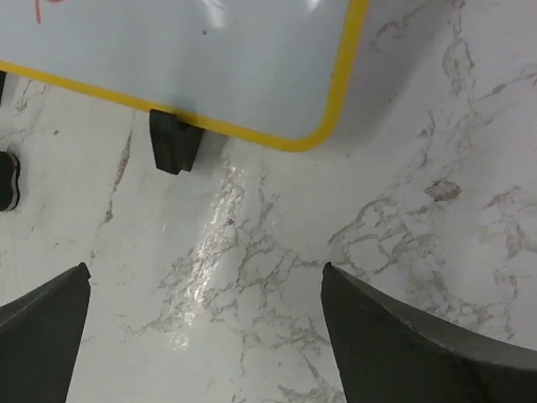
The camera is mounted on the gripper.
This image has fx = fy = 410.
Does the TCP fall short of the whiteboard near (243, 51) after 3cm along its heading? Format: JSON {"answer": true}
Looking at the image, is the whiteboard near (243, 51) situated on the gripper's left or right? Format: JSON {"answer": "right"}
